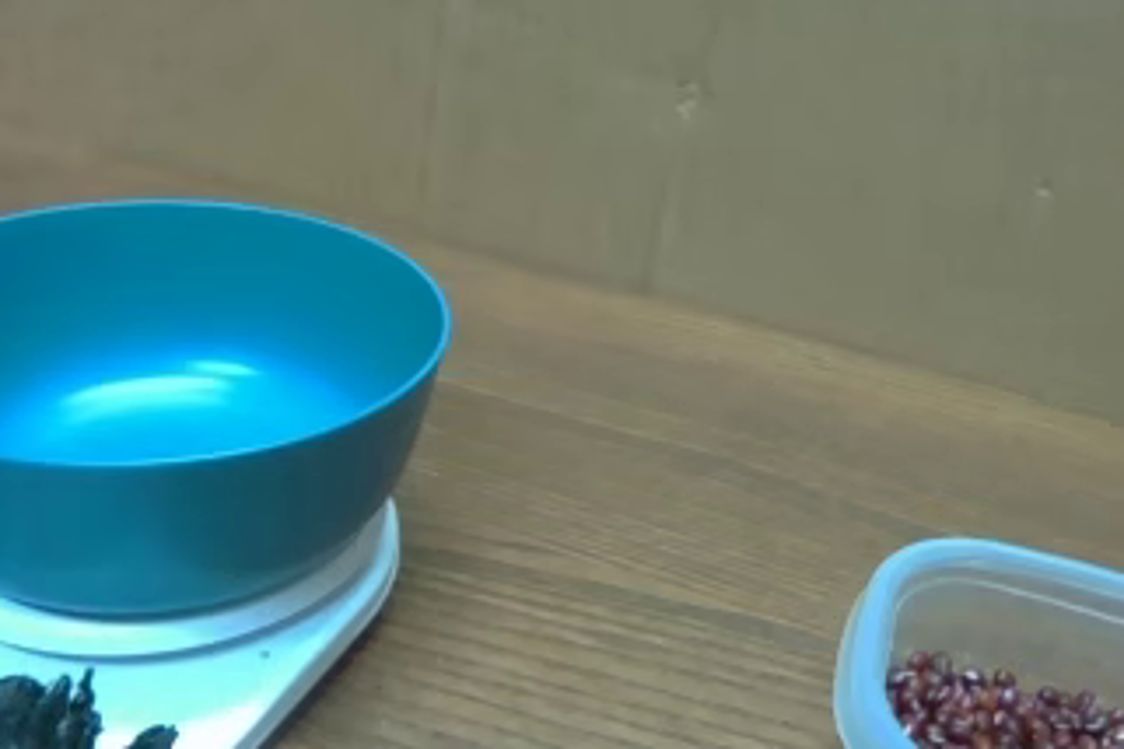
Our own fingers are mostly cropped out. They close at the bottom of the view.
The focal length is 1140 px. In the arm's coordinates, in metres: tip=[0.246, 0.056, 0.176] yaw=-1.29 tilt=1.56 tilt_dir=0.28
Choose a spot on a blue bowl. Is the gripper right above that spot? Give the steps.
Blue bowl: pixel (127, 376)
Spot straight below the gripper: below the picture
Offset right in the picture ≈ -0.164 m
Offset up in the picture ≈ 0.277 m
Picture right, in the arm's axes = (cos(yaw), sin(yaw)) = (cos(-1.29), sin(-1.29)) = (0.277, -0.961)
Picture up, in the arm's axes = (-sin(yaw), cos(yaw)) = (0.961, 0.277)
Move = offset right × picture right + offset up × picture up = -0.164 × (0.277, -0.961) + 0.277 × (0.961, 0.277) = (0.221, 0.234) m
Target = tip + move = (0.246, 0.056) + (0.221, 0.234) = (0.467, 0.290) m
Distance to move = √(0.221² + 0.234²) = 0.322 m
Lined up (within 0.02 m)? 0.322 ≥ 0.02, so no
